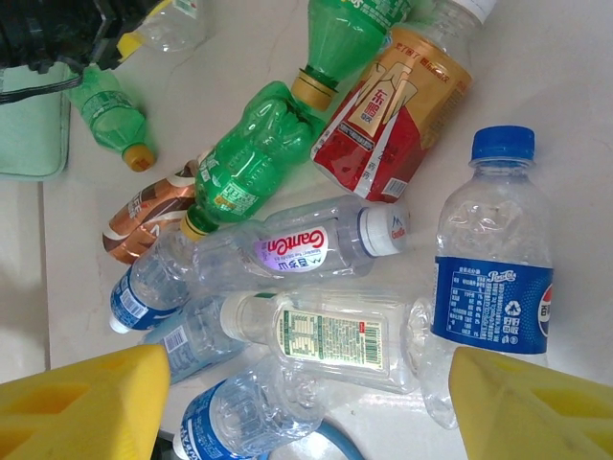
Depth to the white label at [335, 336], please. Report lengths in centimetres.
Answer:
22.3 cm or so.
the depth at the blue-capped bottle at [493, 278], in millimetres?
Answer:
Approximately 175 mm.
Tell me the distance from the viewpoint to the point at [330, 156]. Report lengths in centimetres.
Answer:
Maybe 22.9 cm.
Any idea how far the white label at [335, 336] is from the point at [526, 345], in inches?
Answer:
Approximately 3.9 in.
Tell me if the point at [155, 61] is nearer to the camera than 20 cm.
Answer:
no
